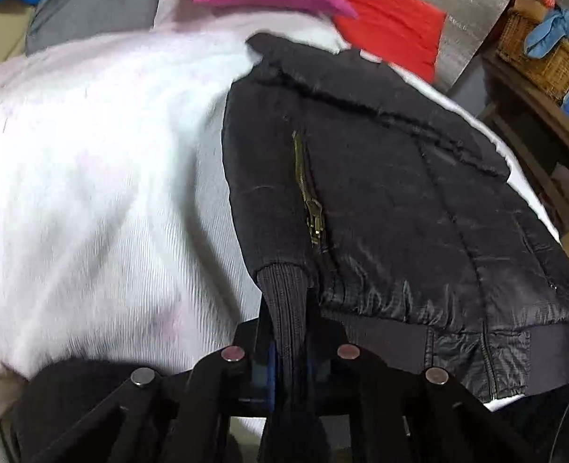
**Question:** Please report the distance between the lens and the red cushion at 392,22.
A. 0.73 meters
B. 0.41 meters
C. 0.23 meters
D. 1.28 meters
**Answer:** A.

**Question:** Is it the white fluffy blanket at 63,182 or the black puffer jacket at 402,201 that's farther from the camera?
A. the black puffer jacket
B. the white fluffy blanket
**Answer:** A.

**Question:** Of point 338,382 and point 105,60, which sits deeper in the scene?
A. point 338,382
B. point 105,60
**Answer:** B.

**Question:** Seen from the camera, which is farther off, point 134,225 or point 427,255?
A. point 134,225
B. point 427,255
**Answer:** B.

**Question:** For this image, determine the depth of point 507,297.
A. 0.43 meters
B. 0.22 meters
**Answer:** B.

**Question:** Need depth of point 417,352 from the camera.
A. 0.18 meters
B. 0.11 meters
C. 0.27 meters
D. 0.42 meters
**Answer:** A.

**Question:** The red cushion at 392,22 and the white fluffy blanket at 63,182: distance?
A. 3.06 meters
B. 0.58 meters
C. 1.76 meters
D. 1.01 meters
**Answer:** D.

